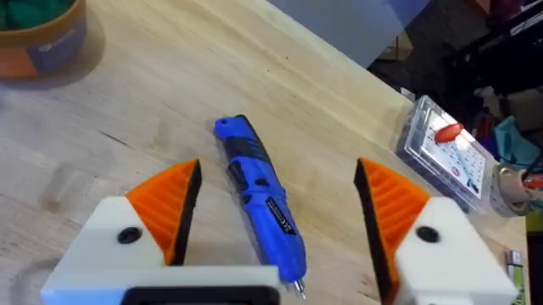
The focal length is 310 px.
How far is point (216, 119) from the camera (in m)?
0.389
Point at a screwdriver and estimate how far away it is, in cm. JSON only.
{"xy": [258, 199], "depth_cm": 34.8}
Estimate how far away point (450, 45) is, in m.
2.404
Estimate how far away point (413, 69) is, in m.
2.079
